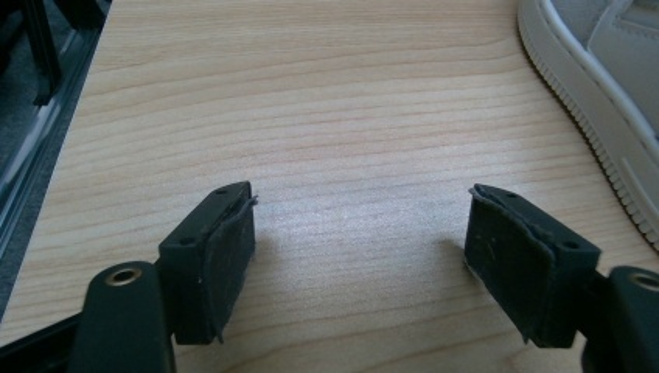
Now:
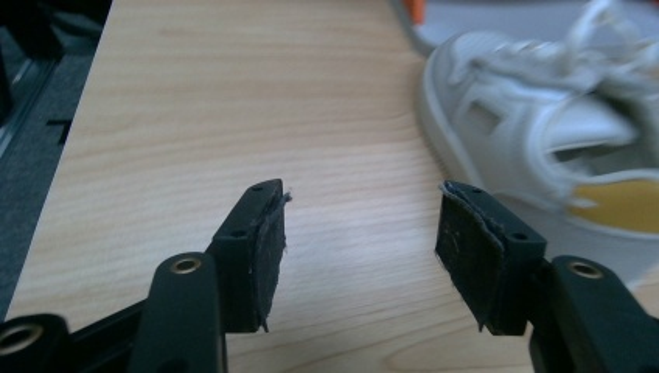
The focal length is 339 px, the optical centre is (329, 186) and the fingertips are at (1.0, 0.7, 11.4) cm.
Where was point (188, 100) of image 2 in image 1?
[228, 27]
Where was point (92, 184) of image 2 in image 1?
[116, 123]
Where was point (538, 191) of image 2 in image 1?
out of view
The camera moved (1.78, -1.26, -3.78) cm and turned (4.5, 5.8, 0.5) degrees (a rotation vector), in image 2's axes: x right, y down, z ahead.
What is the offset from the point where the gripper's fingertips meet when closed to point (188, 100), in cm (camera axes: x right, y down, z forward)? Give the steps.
Same point in image 1: (228, 27)
Lens distortion: small
Corrected for the turn = (228, 27) rotated by (-4.5, -5.8, -0.5) degrees = (192, 54)
Shift in y = 54 - 100 = -46 px
Pixels from centre = 54 - 186 = -132 px
Depth = (focal length · move down - pixels from centre · move ahead) / shift = (339 · (-1.26) - (-132) · (-3.78)) / (-46) = (-427.14 - 498.96) / (-46) = -926.1 / (-46) = 20.1 cm
Right of the camera = (x - centre x) · depth / focal length = (188 - 329) · 20.1 / 339 = -8.4 cm
Down from the camera = (y - centre y) · depth / focal length = (100 - 186) · 20.1 / 339 = -5.1 cm
From the fingertips = (right, down, depth) - fingertips = (-8.4, -5.1, 20.1) - (1.0, 0.7, 11.4) = (-9.4, -5.8, 8.7) cm
Between the fingers? no
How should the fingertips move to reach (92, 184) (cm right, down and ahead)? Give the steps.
Same point in image 1: (116, 123)
Lens distortion: small
Corrected for the turn = (116, 123) rotated by (-4.5, -5.8, -0.5) degrees = (67, 149)
Shift in y = 149 - 184 = -35 px
Pixels from centre = 149 - 186 = -37 px
Depth = (focal length · move down - pixels from centre · move ahead) / shift = (339 · (-1.26) - (-37) · (-3.78)) / (-35) = (-427.14 - 139.86) / (-35) = -567 / (-35) = 16.2 cm
Right of the camera ≈ -11.5 cm
Down from the camera ≈ -0.1 cm
From the fingertips = (right, down, depth) - fingertips = (-11.5, -0.1, 16.2) - (1.0, 0.7, 11.4) = (-12.5, -0.8, 4.8) cm
Between the fingers? no
